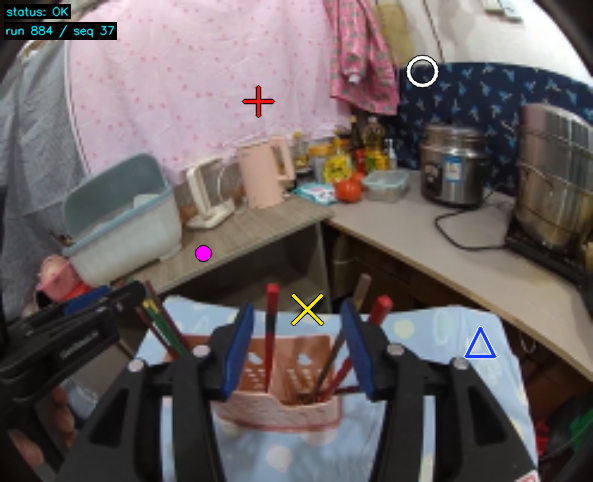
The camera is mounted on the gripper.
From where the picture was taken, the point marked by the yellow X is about 91.2cm away.
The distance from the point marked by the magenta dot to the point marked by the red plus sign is 63.8cm.
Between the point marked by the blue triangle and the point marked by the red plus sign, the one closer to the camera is the point marked by the blue triangle.
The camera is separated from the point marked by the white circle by 63.1cm.
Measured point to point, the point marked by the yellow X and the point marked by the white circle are 113.0cm apart.
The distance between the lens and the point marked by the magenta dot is 58.9cm.
